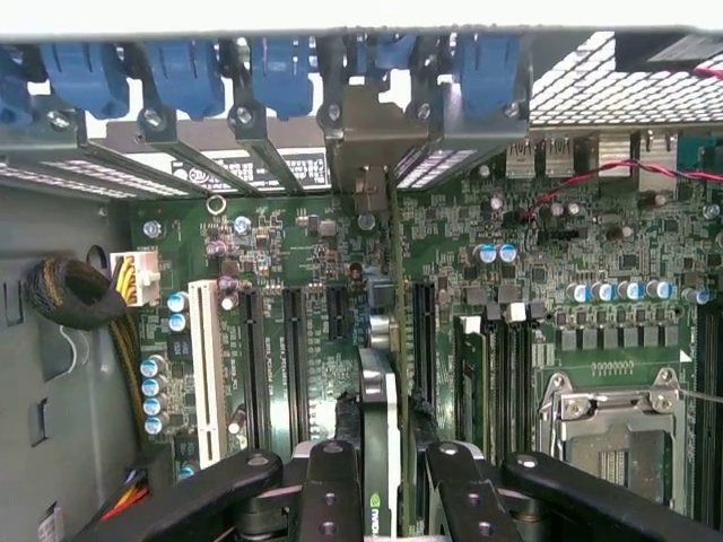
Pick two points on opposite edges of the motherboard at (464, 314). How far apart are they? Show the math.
Real size ≈ 26.3 cm
Opposite edges: (161, 293), (697, 331)
Size in the image = √((697 - 161)² + (331 - 293)²) = 537 px
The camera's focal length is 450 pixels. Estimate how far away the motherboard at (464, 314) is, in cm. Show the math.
Depth = focal length · real size / size in the image = 450 · 26.3 / 537 = 22.0 cm
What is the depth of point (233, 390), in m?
0.212
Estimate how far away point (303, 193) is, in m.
0.208
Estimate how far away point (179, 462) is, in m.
0.210
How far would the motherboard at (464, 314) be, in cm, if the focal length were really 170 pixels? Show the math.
Depth = focal length · real size / size in the image = 170 · 26.3 / 537 = 8.3 cm
